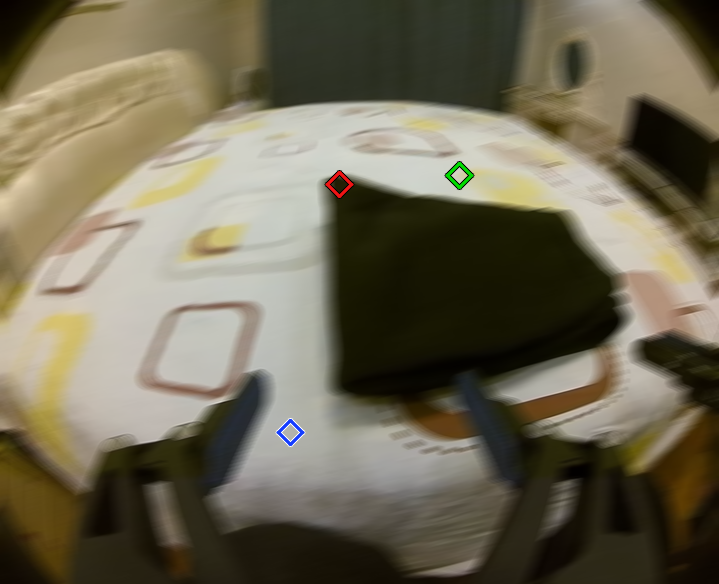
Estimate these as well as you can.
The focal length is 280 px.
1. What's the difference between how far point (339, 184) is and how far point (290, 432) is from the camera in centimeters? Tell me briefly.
Approximately 12.4 cm.
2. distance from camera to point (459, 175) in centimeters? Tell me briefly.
About 46.8 cm from the camera.
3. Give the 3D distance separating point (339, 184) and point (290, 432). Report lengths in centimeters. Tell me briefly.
~25.4 cm
